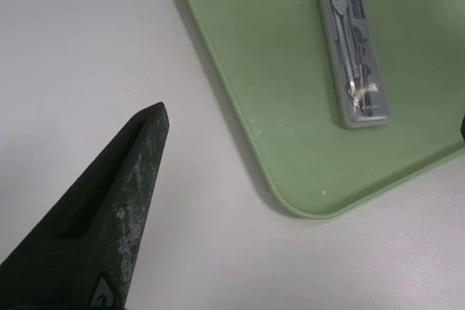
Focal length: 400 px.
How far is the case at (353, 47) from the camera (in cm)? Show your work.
Actual size ≈ 3.5 cm
Opposite edges: (328, 53), (373, 44)
Size in the image = √((373 − 328)² + (53 − 44)²) = 46 px
Depth = focal length × actual size / size in the image = 400 × 3.5 / 46 = 30.4 cm
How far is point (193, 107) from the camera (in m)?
0.265
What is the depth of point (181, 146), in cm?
25.7
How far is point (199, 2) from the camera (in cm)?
28.4
